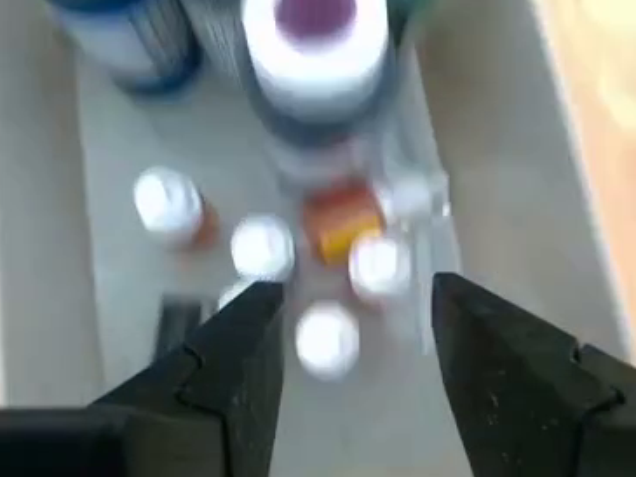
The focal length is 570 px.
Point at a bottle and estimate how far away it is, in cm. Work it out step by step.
Pixel: (312, 11)
Opposite edges: (246, 46), (387, 31)
Size in the image = √((387 − 246)² + (46 − 31)²) = 142 px
Real size ≈ 2.7 cm
Depth = focal length × real size ÷ size in the image = 570 × 2.7 ÷ 142 = 10.8 cm
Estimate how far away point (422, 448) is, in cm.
18.0
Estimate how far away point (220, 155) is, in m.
0.201
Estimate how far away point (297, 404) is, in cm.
18.3
